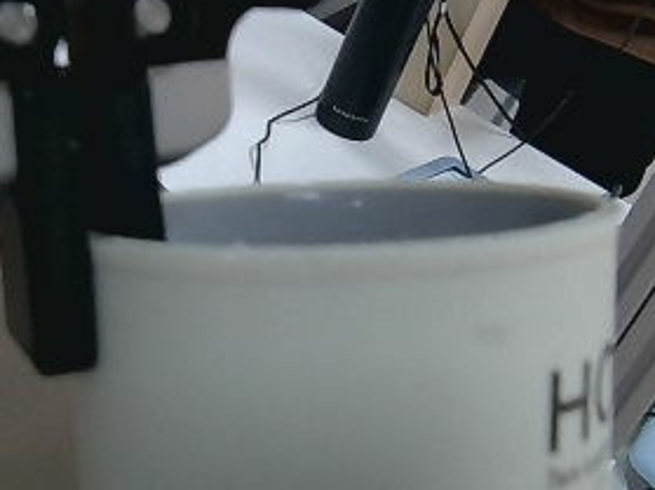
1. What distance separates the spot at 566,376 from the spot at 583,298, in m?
0.012
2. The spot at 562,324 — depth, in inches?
6.3
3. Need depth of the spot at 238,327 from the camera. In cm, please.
14.6
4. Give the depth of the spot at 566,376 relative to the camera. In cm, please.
16.2
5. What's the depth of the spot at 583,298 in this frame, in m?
0.163
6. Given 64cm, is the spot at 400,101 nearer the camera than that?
nope
